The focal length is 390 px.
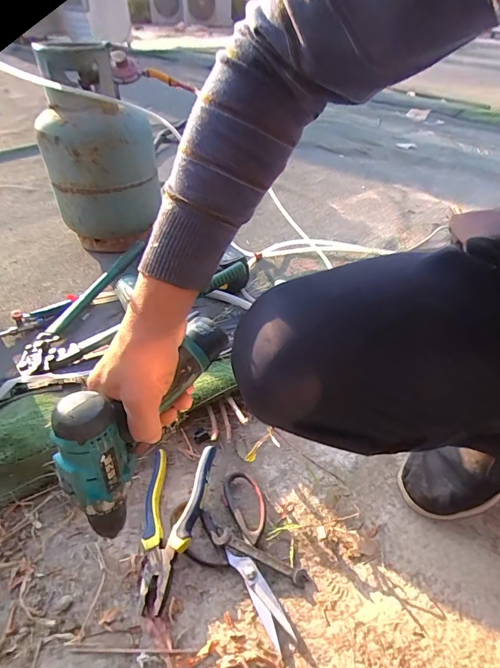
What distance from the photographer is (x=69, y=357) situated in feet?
2.107

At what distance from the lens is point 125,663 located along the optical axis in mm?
391

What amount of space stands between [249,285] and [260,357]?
0.633 m

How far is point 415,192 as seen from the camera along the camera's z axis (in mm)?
1388

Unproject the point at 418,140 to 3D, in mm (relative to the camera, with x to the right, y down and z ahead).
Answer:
(813, -934, 1890)

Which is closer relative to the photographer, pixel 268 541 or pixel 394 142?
pixel 268 541

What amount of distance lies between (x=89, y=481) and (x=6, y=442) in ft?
0.793

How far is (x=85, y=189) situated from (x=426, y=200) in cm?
107.1

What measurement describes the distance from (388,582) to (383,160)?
1563 mm

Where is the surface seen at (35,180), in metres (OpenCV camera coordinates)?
(-0.758, -0.542, 1.382)

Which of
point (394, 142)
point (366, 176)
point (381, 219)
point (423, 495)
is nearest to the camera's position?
point (423, 495)

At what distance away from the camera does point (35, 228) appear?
1.105 metres

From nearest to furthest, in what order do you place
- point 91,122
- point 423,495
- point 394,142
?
1. point 423,495
2. point 91,122
3. point 394,142

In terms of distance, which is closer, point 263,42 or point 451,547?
point 263,42

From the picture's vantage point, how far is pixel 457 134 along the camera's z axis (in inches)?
75.42

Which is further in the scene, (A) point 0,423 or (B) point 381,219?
(B) point 381,219

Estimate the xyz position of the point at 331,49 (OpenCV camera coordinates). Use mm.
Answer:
(53, -183, 253)

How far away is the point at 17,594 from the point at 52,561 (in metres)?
0.042

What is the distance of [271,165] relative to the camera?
1.102ft

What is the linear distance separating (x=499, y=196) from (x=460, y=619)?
4.771 feet

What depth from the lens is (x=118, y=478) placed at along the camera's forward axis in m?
0.359

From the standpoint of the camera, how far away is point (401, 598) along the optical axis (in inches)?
17.40

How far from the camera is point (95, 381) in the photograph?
35.9 centimetres
